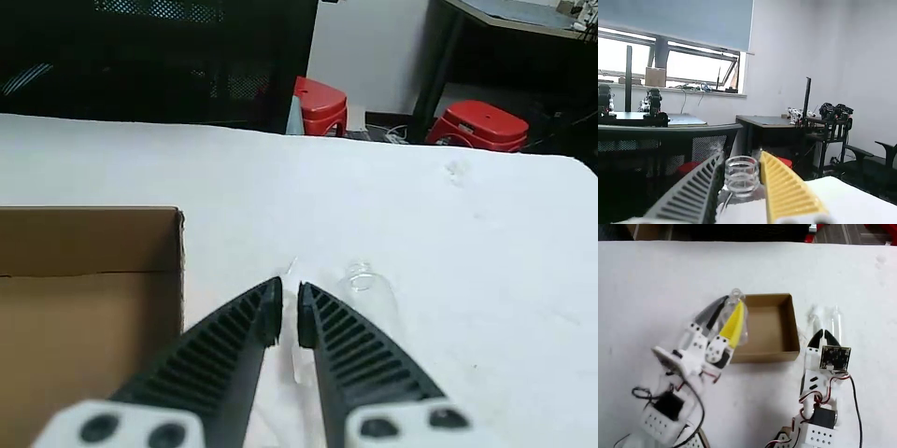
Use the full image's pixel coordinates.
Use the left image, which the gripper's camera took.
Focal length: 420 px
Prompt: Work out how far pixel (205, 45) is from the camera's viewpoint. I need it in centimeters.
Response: Pixel (205, 45) lies at roughly 52.2 centimeters from the camera.

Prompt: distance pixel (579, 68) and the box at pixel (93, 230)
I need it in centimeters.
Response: The distance from pixel (579, 68) to the box at pixel (93, 230) is 224.7 centimeters.

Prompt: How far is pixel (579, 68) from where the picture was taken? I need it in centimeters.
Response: In camera coordinates, pixel (579, 68) has a depth of 189.7 centimeters.

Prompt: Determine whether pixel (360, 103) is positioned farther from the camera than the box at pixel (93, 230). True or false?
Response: true

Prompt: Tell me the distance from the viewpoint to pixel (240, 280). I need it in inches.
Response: Along the camera's viewing axis, pixel (240, 280) is 11.3 inches out.

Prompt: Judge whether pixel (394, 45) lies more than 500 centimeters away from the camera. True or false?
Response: false

